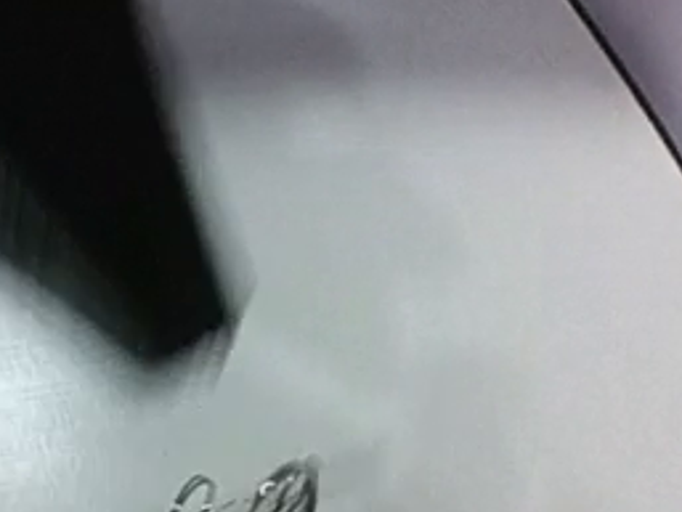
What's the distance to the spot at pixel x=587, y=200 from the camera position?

Depth: 574 mm.

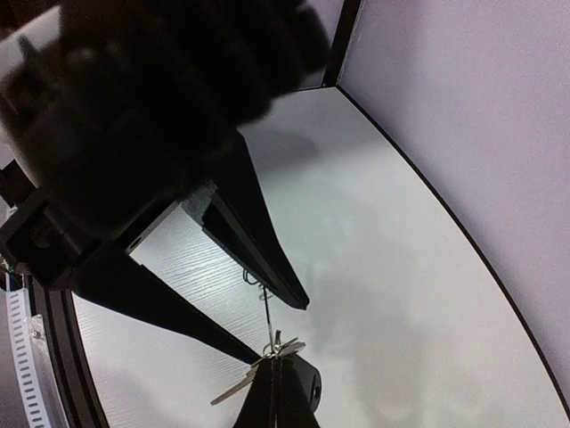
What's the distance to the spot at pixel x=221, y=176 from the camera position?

Depth: 103 mm.

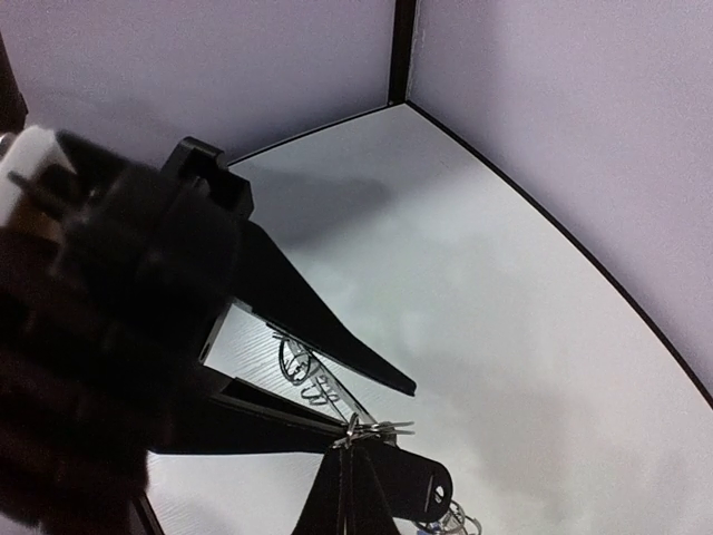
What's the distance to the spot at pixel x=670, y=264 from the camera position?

Depth: 421 mm.

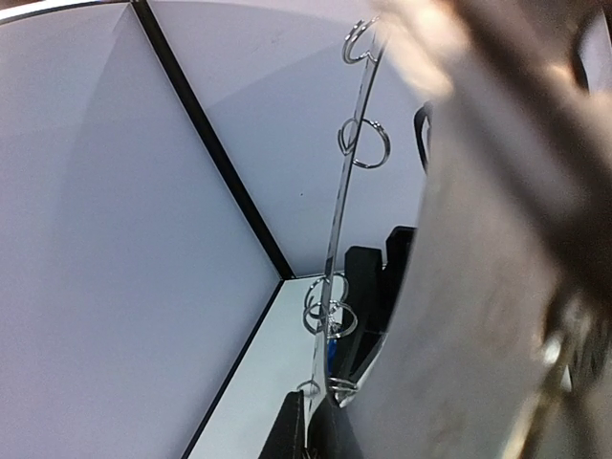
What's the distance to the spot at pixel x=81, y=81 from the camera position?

Depth: 547 mm.

